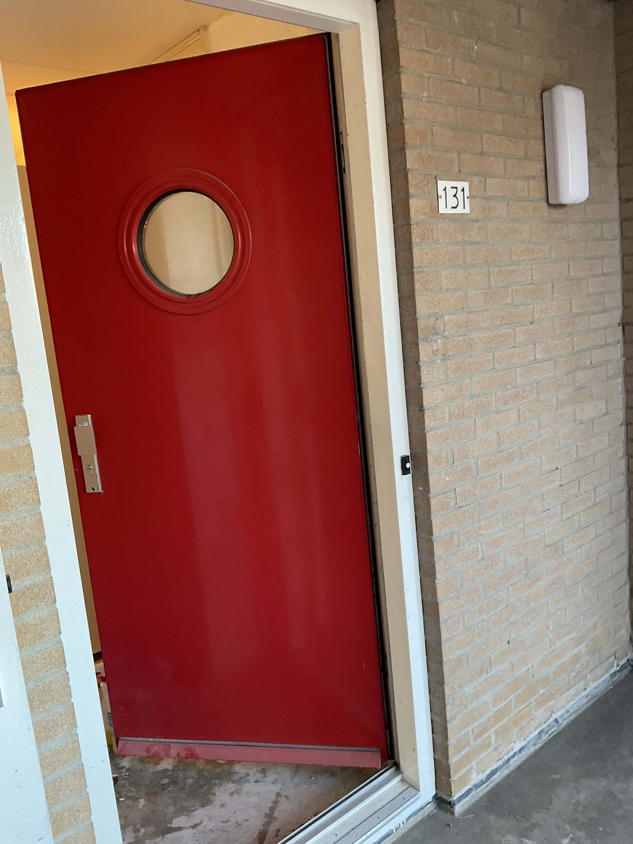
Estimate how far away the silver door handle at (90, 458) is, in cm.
217.1
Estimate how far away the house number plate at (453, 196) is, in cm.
193.9
